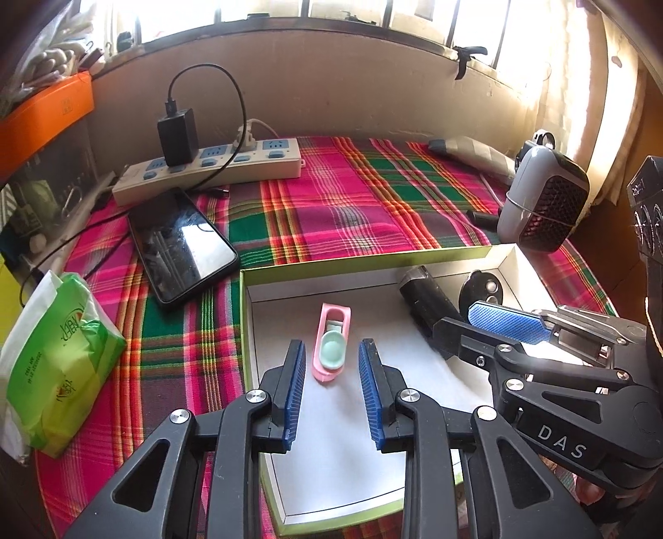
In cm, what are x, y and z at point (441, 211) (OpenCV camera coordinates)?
(13.2, -8.5, 27.9)

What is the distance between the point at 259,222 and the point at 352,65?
33.4cm

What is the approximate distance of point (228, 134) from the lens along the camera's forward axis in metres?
0.359

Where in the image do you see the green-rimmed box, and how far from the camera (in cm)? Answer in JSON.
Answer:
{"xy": [361, 259], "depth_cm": 16.6}

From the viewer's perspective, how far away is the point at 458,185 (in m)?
0.337

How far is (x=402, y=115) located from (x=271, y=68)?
259mm

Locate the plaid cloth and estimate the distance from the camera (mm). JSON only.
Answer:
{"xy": [352, 199], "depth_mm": 270}

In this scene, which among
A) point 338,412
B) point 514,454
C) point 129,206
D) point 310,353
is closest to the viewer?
point 514,454

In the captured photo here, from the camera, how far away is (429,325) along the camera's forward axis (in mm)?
160

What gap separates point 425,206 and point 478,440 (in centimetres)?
27.0

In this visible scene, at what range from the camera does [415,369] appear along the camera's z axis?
0.157 metres

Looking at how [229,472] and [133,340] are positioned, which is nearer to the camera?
[229,472]

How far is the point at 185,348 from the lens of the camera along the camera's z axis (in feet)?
0.491

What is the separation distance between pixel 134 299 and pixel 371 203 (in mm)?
253

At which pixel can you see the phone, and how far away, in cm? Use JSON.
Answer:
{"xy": [182, 245], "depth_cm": 19.4}

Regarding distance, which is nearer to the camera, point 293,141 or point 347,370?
point 347,370

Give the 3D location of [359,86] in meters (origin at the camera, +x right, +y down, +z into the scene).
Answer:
(0.049, -0.340, 0.348)

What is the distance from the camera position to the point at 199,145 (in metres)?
0.355

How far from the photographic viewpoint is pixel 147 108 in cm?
26.2

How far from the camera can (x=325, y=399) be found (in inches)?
5.53
